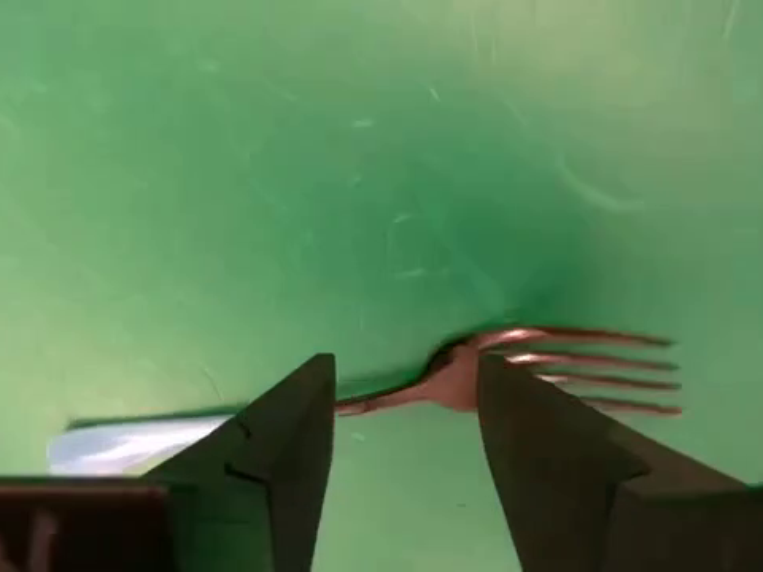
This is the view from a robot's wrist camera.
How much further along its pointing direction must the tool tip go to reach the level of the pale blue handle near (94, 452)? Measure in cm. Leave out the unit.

4.9

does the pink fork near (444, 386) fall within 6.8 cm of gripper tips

yes

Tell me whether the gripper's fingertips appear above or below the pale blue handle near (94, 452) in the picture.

above

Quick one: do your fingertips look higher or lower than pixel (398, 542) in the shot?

higher

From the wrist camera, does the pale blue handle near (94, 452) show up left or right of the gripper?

left

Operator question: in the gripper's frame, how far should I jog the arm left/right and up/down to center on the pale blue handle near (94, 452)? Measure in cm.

left 10.1 / down 5.8

